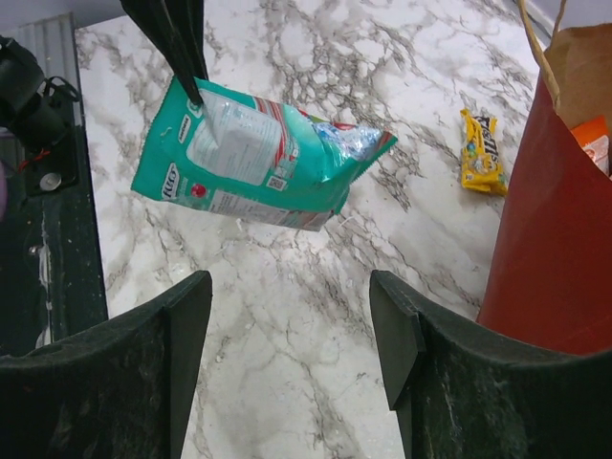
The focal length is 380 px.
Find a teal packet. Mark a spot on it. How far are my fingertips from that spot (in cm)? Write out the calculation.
Where the fingertips would meet: at (290, 277), depth ≈ 14.9 cm
Teal packet: at (241, 155), depth ≈ 25.0 cm
Forward = object depth - fingertip depth = 25.0 - 14.9 = 10.1 cm
Right of the fingertips ≈ -3.7 cm
Down from the fingertips ≈ -6.9 cm
Straight-line distance = sqrt(forward^2 + right^2 + down^2) = sqrt(10.1^2 + (-3.7)^2 + (-6.9)^2) = 12.8 cm
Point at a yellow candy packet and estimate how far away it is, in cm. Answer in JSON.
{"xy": [483, 176], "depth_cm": 44.7}
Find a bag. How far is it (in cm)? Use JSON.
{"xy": [549, 292], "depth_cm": 23.3}
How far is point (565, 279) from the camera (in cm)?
22.1
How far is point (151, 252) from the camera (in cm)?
46.5
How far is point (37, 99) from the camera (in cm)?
49.4
